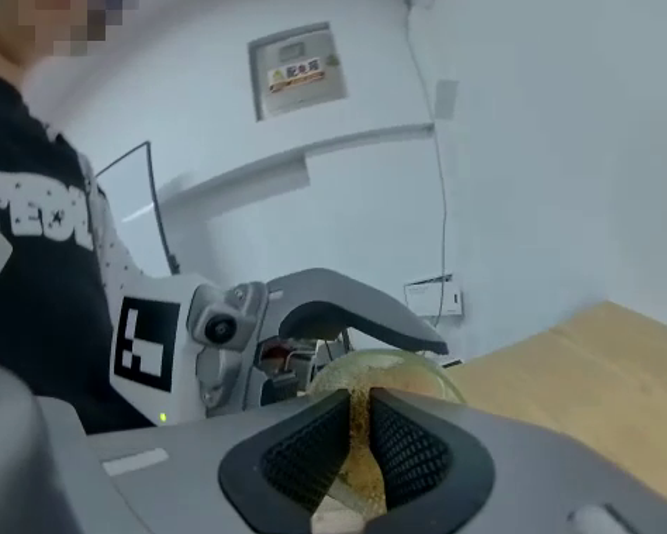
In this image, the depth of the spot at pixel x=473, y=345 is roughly 990mm.
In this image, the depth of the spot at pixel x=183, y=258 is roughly 1260mm.
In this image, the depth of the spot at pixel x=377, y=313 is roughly 109mm.
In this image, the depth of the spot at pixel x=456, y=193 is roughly 939mm.
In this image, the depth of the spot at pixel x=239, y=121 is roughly 972mm.
